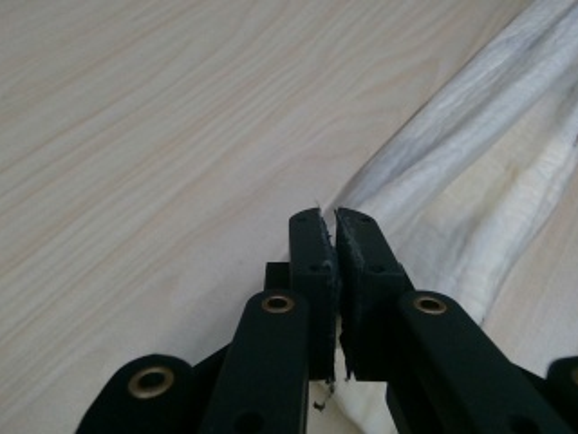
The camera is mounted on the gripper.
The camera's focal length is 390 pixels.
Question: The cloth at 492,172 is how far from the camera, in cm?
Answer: The camera is 20.4 cm from the cloth at 492,172.

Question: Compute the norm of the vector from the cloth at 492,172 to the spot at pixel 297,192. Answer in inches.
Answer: My estimate is 4.1 in.

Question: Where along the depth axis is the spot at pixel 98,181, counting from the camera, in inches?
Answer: Depth: 7.9 in.

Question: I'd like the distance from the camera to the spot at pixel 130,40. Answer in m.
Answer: The camera is 0.262 m from the spot at pixel 130,40.

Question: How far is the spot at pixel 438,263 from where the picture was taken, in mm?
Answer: Looks like 178 mm.

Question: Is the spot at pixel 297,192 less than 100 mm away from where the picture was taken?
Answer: No.

